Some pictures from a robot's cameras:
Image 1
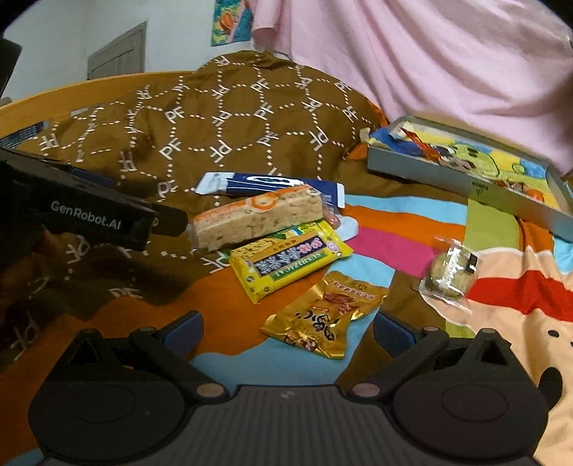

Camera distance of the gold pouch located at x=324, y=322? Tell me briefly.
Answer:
19.2 centimetres from the camera.
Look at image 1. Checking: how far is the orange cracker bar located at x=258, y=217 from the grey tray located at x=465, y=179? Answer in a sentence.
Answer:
It comes to 26.4 centimetres.
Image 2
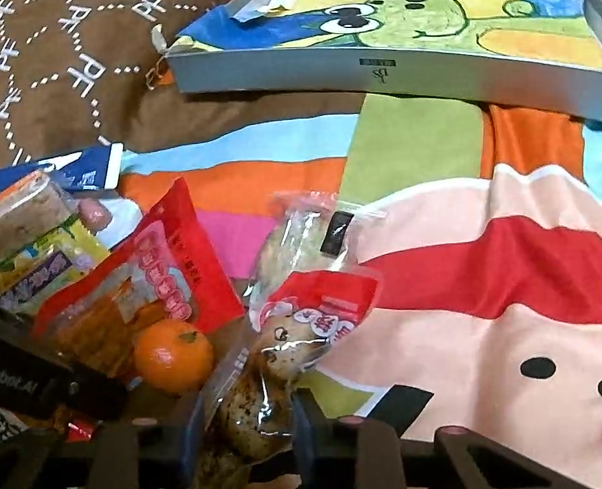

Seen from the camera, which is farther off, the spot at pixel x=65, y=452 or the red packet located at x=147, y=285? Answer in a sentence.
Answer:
I'd go with the red packet located at x=147, y=285.
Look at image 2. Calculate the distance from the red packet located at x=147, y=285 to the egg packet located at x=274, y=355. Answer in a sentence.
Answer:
The distance is about 9.0 centimetres.
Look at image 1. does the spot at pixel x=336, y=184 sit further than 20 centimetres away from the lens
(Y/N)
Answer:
Y
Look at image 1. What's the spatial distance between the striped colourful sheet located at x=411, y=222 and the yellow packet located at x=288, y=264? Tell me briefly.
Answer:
Just about 15.3 centimetres.
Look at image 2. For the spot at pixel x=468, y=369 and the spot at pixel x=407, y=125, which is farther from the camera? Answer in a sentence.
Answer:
That would be the spot at pixel x=407, y=125.
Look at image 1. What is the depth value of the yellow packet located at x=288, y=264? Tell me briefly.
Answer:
Estimated at 23.6 centimetres.
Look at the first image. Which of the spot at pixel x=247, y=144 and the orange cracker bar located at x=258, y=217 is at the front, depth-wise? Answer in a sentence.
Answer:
Pretty sure it's the orange cracker bar located at x=258, y=217.
